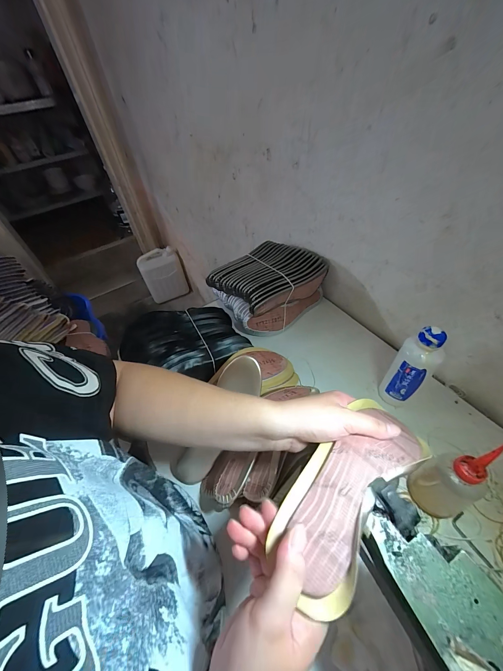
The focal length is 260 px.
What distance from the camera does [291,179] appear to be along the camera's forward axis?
0.585 meters

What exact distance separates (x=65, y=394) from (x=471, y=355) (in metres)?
0.576

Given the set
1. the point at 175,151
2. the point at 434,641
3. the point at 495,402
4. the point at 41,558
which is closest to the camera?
the point at 41,558

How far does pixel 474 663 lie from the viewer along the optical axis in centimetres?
17.5

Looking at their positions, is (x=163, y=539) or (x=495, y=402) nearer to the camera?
(x=163, y=539)

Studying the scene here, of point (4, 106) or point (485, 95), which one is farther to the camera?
point (4, 106)

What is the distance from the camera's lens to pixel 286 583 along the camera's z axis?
18.5cm

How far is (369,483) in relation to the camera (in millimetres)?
242

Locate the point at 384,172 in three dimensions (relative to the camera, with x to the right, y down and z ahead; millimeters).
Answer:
(207, -254, 408)

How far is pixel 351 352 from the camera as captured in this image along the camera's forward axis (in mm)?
623

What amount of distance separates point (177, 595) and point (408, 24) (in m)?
0.649

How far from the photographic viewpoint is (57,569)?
15.6cm

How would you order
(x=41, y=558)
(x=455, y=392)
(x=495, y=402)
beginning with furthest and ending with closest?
(x=455, y=392)
(x=495, y=402)
(x=41, y=558)

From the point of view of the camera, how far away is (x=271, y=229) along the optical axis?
2.416 feet

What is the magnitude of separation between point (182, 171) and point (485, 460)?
1.255 metres

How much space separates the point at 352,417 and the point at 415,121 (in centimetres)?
38.9

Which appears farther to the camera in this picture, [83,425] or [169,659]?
[83,425]

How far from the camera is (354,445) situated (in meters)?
0.266

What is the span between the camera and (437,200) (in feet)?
1.191

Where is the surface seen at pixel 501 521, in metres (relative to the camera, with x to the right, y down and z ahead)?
(0.342, 0.255, 0.357)

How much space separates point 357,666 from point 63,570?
13.44 inches

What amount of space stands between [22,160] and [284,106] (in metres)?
2.287

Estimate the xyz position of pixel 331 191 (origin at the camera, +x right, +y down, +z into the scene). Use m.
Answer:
(0.155, -0.280, 0.507)
